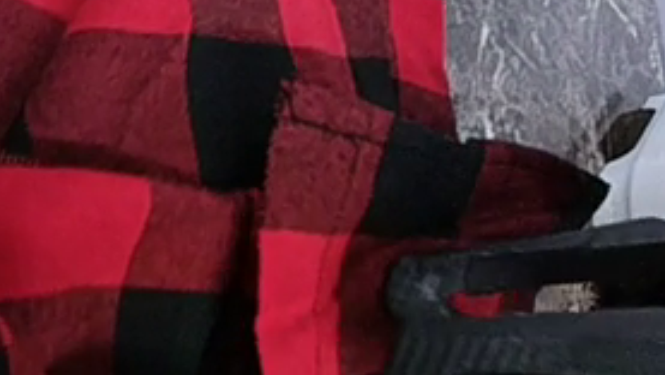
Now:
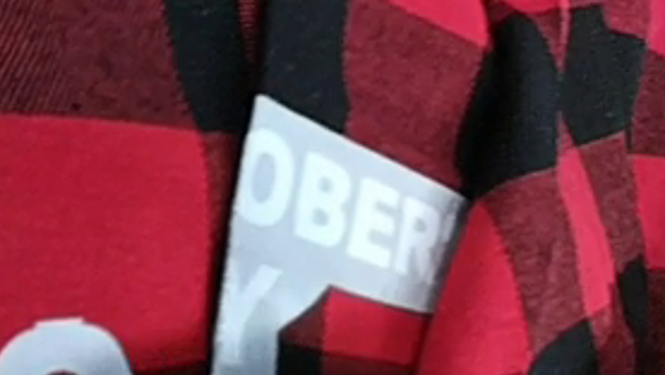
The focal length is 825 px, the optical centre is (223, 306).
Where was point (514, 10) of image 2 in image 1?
out of view
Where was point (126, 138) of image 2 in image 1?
out of view
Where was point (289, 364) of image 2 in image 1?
out of view
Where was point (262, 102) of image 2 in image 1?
out of view
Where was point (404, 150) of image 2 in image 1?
out of view
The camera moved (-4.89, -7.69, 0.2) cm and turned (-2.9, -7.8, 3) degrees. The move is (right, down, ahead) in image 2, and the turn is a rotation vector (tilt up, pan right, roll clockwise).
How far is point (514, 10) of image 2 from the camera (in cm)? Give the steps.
In image 1: out of view, so can't triangulate
Estimated depth ≈ 17.6 cm
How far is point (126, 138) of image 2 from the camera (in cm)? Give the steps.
In image 1: out of view, so can't triangulate
Estimated depth ≈ 11.9 cm
